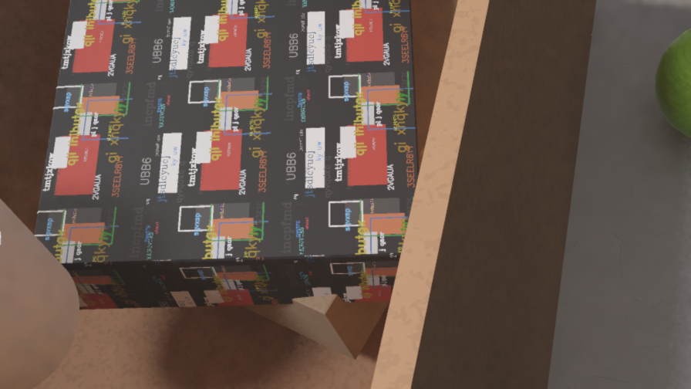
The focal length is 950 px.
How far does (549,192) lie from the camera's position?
0.430 metres

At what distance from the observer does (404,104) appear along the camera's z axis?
41.4 centimetres

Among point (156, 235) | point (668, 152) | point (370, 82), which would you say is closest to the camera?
point (156, 235)

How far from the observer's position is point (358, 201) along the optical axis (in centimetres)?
39.4

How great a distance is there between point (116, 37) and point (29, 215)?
14.7 centimetres

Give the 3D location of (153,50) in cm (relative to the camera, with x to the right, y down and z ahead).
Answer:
(-8.8, -6.6, 43.4)

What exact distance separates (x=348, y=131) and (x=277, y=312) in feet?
0.347

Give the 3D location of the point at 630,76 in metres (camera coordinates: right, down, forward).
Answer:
(0.161, -0.067, 0.536)

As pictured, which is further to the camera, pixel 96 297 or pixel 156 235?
pixel 96 297

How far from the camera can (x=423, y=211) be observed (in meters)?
0.258

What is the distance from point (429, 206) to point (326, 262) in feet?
0.443

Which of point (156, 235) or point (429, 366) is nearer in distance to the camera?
point (429, 366)

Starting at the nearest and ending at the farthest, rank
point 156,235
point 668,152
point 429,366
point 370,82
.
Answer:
point 429,366 → point 156,235 → point 370,82 → point 668,152

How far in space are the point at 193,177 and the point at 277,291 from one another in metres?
0.062

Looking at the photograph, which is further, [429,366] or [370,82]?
[370,82]

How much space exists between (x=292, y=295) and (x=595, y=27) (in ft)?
0.869

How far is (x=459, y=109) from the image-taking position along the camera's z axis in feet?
0.900

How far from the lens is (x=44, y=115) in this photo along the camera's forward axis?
54.4cm

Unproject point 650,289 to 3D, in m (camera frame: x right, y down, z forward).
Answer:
(0.149, 0.046, 0.463)

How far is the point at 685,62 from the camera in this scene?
1.528 ft

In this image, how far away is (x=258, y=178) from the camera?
0.401 meters

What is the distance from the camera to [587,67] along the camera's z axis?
1.789ft

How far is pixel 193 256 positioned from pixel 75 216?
0.182 feet
